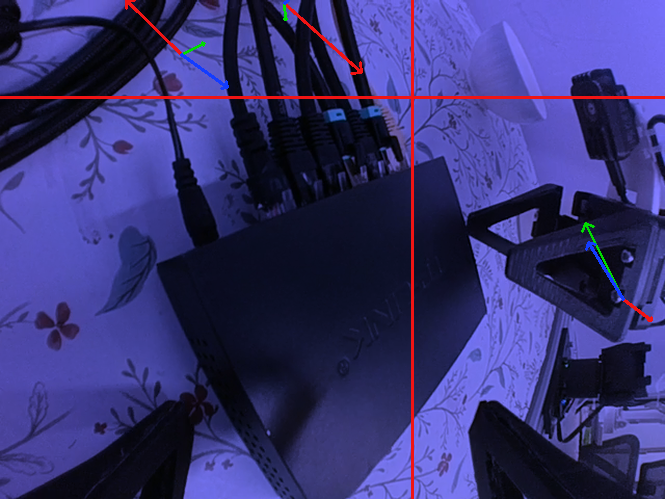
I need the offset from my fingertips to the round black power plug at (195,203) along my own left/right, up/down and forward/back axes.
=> 1.6 inches left / 2.2 inches up / 1.3 inches forward
